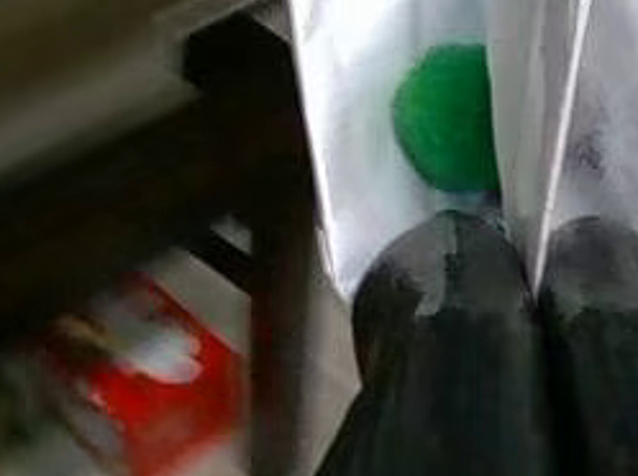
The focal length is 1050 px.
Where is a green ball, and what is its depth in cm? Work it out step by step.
Pixel: (444, 101)
Endpoints: (435, 48), (450, 191)
Size in pixels = √((450 - 435)² + (191 - 48)²) = 144 px
Real size ≈ 1.6 cm
Depth = focal length × real size / size in pixels = 1050 × 1.6 / 144 = 11.7 cm
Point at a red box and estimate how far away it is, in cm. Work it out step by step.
Pixel: (147, 385)
Endpoints: (71, 429), (209, 331)
Size in pixels = √((209 - 71)² + (429 - 331)²) = 169 px
Real size ≈ 14.7 cm
Depth = focal length × real size / size in pixels = 1050 × 14.7 / 169 = 91.3 cm
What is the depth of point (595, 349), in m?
0.07
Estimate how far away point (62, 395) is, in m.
0.90
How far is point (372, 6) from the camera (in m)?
0.12
